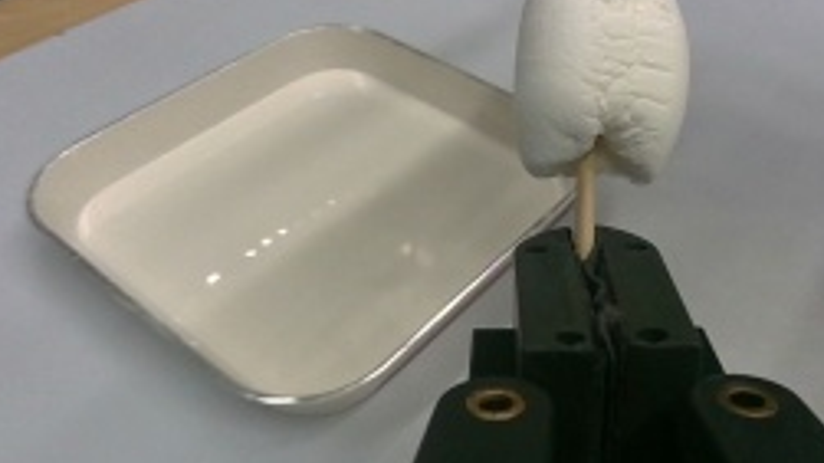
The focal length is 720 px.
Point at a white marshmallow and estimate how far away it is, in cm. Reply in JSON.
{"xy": [602, 44], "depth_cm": 10.7}
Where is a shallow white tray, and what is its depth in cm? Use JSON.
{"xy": [300, 208], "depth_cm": 25.6}
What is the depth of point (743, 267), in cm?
24.5
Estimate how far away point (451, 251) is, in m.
0.244
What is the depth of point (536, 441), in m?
0.067
